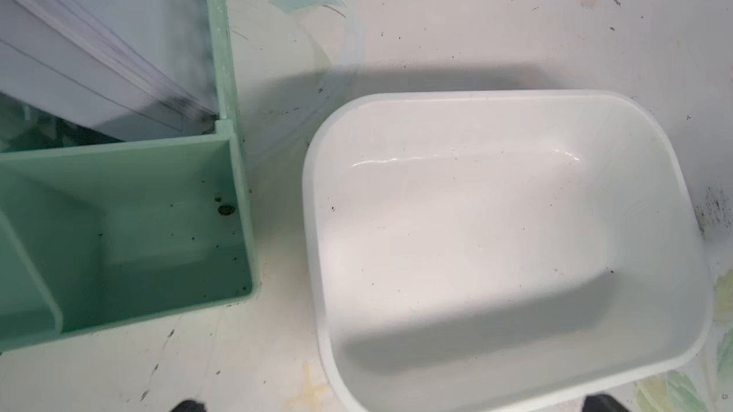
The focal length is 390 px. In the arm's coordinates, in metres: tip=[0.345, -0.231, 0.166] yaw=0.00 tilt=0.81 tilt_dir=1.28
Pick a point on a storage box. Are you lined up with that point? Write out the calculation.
Storage box: at (484, 242)
Spot straight below the gripper: (341, 356)
Gap right in the image ~ 0.110 m
Gap up in the image ~ 0.061 m
Image right, in the arm's axes = (cos(yaw), sin(yaw)) = (cos(0.00), sin(0.00)) = (1.000, 0.000)
Image up, in the arm's axes = (-sin(yaw), cos(yaw)) = (0.000, 1.000)
Move = gap right * image right + gap up * image up = 0.110 * (1.000, 0.000) + 0.061 * (0.000, 1.000) = (0.110, 0.061) m
Target = tip + move = (0.345, -0.231) + (0.110, 0.061) = (0.455, -0.170) m
Length of the move = sqrt(0.110**2 + 0.061**2) = 0.126 m
Lined up (within 0.02 m)? 0.126 >= 0.02, so no
